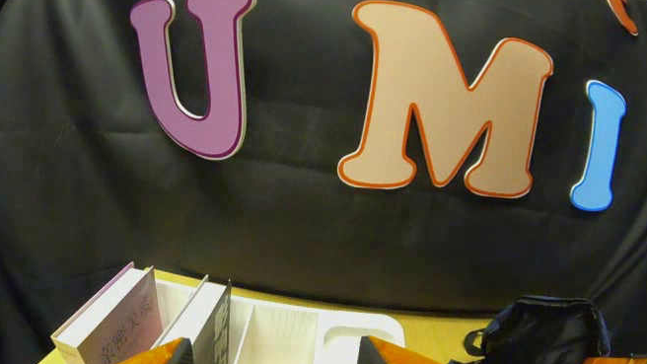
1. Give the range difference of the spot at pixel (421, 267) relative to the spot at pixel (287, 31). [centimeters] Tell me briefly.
The gap is 14.5 centimetres.
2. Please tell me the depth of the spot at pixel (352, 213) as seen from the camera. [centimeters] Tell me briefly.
Looks like 50.0 centimetres.
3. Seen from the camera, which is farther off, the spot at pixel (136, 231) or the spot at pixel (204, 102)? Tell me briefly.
Looks like the spot at pixel (136, 231).
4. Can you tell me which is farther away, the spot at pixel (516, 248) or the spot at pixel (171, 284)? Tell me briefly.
That would be the spot at pixel (516, 248).
